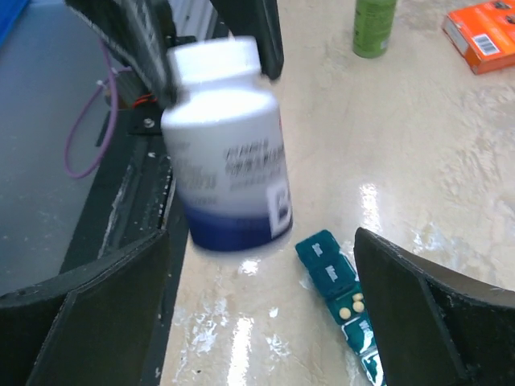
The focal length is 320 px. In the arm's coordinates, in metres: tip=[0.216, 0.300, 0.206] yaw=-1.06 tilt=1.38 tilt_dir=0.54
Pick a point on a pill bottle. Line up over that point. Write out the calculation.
Pill bottle: pixel (222, 132)
Spot straight below the gripper: (260, 235)
Offset right in the image ≈ -0.003 m
Offset up in the image ≈ 0.017 m
Image right, in the arm's axes = (cos(yaw), sin(yaw)) = (cos(-1.06), sin(-1.06)) = (0.489, -0.872)
Image up, in the arm's axes = (-sin(yaw), cos(yaw)) = (0.872, 0.489)
Move = offset right × image right + offset up × image up = -0.003 × (0.489, -0.872) + 0.017 × (0.872, 0.489) = (0.013, 0.011) m
Goal = tip + move = (0.216, 0.300) + (0.013, 0.011) = (0.229, 0.311) m
Length of the move = √(0.013² + 0.011²) = 0.017 m
Lined up before moving (within 0.02 m)? 0.017 < 0.02, so yes
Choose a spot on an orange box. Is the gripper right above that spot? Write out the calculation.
Orange box: pixel (479, 30)
Spot straight below the gripper: (260, 235)
Offset right in the image ≈ 0.258 m
Offset up in the image ≈ 0.324 m
Image right, in the arm's axes = (cos(yaw), sin(yaw)) = (cos(-1.06), sin(-1.06)) = (0.489, -0.872)
Image up, in the arm's axes = (-sin(yaw), cos(yaw)) = (0.872, 0.489)
Move = offset right × image right + offset up × image up = 0.258 × (0.489, -0.872) + 0.324 × (0.872, 0.489) = (0.409, -0.067) m
Goal = tip + move = (0.216, 0.300) + (0.409, -0.067) = (0.625, 0.233) m
Length of the move = √(0.409² + (-0.067)²) = 0.414 m
Lined up (within 0.02 m)? 0.414 ≥ 0.02, so no
